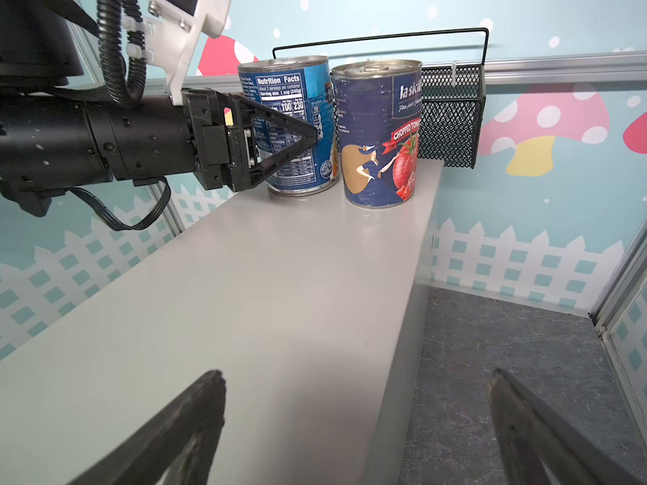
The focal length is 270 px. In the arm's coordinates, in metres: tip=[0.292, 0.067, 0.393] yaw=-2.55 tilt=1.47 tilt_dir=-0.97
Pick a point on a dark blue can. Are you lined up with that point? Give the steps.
Dark blue can: pixel (377, 88)
Going straight down, the gripper lands at: (357, 439)
Offset right in the picture ≈ 0.021 m
Offset up in the picture ≈ 0.171 m
Picture right, in the arm's axes = (cos(yaw), sin(yaw)) = (cos(-2.55), sin(-2.55)) = (-0.830, -0.558)
Picture up, in the arm's axes = (-sin(yaw), cos(yaw)) = (0.558, -0.830)
Move = offset right × picture right + offset up × picture up = 0.021 × (-0.830, -0.558) + 0.171 × (0.558, -0.830) = (0.078, -0.154) m
Target = tip + move = (0.292, 0.067) + (0.078, -0.154) = (0.370, -0.087) m
Distance to move = √(0.078² + (-0.154)²) = 0.173 m
Lined up (within 0.02 m)? 0.173 ≥ 0.02, so no
